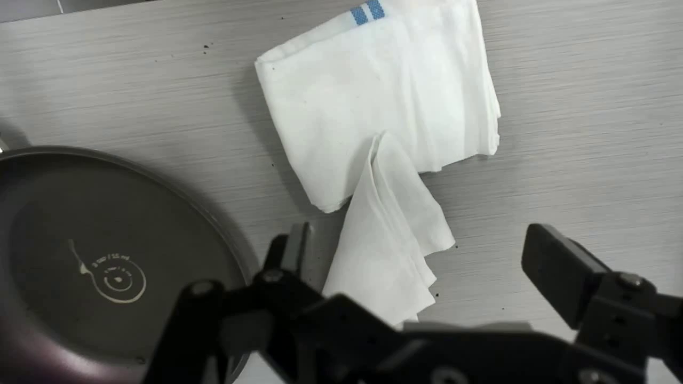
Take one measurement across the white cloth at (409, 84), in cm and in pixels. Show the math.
Real span ≈ 18.8 cm
Edges: (277, 132), (485, 57)
Span in pixels = √((485 − 277)² + (132 − 57)²) = 221 px
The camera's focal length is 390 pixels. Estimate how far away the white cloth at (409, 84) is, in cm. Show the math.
Depth = focal length × real span ÷ span in pixels = 390 × 18.8 ÷ 221 = 33.2 cm
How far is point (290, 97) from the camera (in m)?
0.33
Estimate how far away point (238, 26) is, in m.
0.34
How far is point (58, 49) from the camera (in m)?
0.34
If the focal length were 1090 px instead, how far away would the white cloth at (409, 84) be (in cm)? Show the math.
Depth = focal length × real span ÷ span in pixels = 1090 × 18.8 ÷ 221 = 92.7 cm
